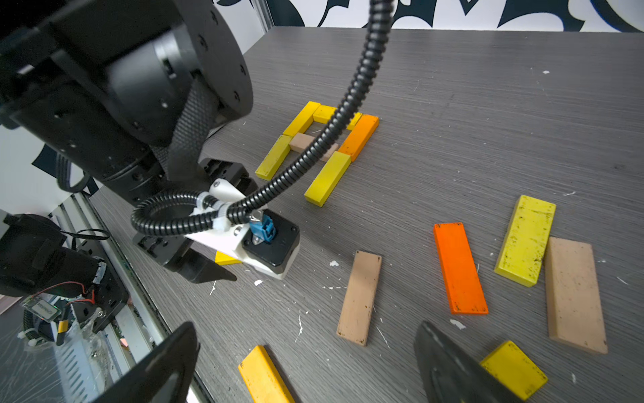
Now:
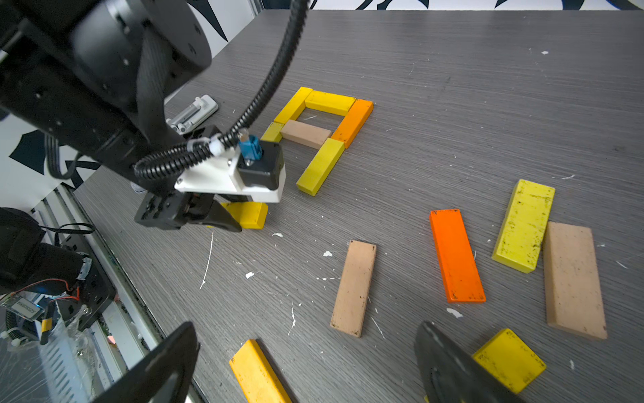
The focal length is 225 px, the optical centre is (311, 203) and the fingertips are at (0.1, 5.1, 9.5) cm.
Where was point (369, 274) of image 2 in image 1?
[374, 284]
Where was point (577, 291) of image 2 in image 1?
[578, 305]
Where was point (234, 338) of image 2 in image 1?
[242, 343]
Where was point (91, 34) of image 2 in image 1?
[132, 73]
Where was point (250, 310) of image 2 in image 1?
[259, 317]
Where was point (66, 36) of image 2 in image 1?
[104, 69]
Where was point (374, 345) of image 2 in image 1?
[379, 354]
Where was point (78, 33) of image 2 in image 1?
[118, 69]
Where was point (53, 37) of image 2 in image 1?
[89, 71]
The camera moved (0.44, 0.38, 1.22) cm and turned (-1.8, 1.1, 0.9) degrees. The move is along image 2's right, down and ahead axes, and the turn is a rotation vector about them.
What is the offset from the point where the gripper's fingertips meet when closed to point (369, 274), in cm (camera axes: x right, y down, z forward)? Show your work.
In image 1: (374, 284)
Lens distortion: small
Without the rotation = (374, 284) rotated by (1.8, -1.1, -0.9) degrees = (370, 275)
Parallax in x = 370 - 369 = 1 px, too small to triangulate
Estimated depth ≈ 24.0 cm
Right of the camera ≈ 6.2 cm
Down from the camera ≈ 7.1 cm
From the fingertips = (right, down, depth) - fingertips = (6.2, 7.1, 24.0) - (0.1, 5.1, 9.5) = (6.1, 2.0, 14.5) cm
Between the fingers? no
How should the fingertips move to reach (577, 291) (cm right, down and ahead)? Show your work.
In image 1: (578, 305)
Lens distortion: small
Without the rotation = (578, 305) rotated by (1.8, -1.1, -0.9) degrees = (566, 290)
Parallax in x = 566 - 577 = -11 px
Pixels from centre = 566 - 311 = 255 px
Depth = (focal length · move right - pixels from centre · move ahead) / parallax = (225 · 0.44 - 255 · 1.22) / (-11) = (99 - 311.1) / (-11) = -212.1 / (-11) = 19.3 cm
Right of the camera ≈ 22.9 cm
Down from the camera ≈ 7.0 cm
From the fingertips = (right, down, depth) - fingertips = (22.9, 7.0, 19.3) - (0.1, 5.1, 9.5) = (22.8, 1.9, 9.8) cm
Between the fingers? no
